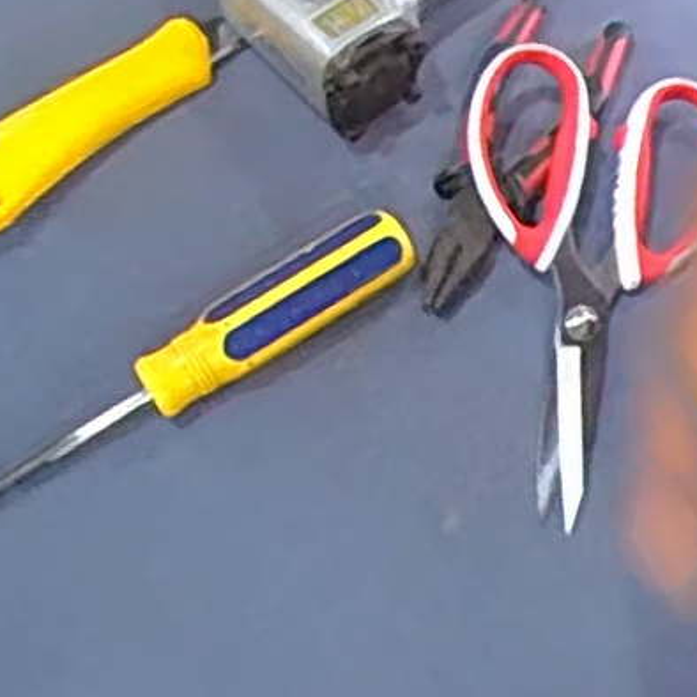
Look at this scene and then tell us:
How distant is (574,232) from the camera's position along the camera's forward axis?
473 millimetres

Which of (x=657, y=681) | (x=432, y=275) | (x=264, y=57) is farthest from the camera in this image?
(x=264, y=57)

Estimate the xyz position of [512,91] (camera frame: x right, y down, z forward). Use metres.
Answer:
(0.069, -0.109, 0.511)

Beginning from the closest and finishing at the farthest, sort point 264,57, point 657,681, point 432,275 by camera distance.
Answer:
point 657,681 → point 432,275 → point 264,57

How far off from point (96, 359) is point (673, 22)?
0.931 ft

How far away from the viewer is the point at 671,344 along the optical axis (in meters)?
0.46

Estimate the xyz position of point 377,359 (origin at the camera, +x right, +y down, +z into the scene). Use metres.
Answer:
(0.011, 0.004, 0.474)

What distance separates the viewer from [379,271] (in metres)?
0.46

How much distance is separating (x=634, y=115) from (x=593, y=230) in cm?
5.4

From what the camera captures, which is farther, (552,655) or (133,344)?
(133,344)

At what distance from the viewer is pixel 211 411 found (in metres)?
0.46

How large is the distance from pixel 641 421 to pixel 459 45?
0.19 meters

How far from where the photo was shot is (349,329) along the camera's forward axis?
47.1cm

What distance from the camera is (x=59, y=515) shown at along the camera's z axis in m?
0.46

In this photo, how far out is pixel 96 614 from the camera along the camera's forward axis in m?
0.45

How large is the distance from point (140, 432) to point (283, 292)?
0.243 feet

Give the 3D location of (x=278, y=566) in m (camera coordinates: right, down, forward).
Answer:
(-0.025, 0.079, 0.452)

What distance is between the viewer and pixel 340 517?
1.495ft

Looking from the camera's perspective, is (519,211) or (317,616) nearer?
(317,616)

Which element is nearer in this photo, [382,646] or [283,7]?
[382,646]

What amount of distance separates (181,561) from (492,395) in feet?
0.43

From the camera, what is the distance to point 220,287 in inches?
19.26

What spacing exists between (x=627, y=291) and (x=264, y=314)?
0.14 meters
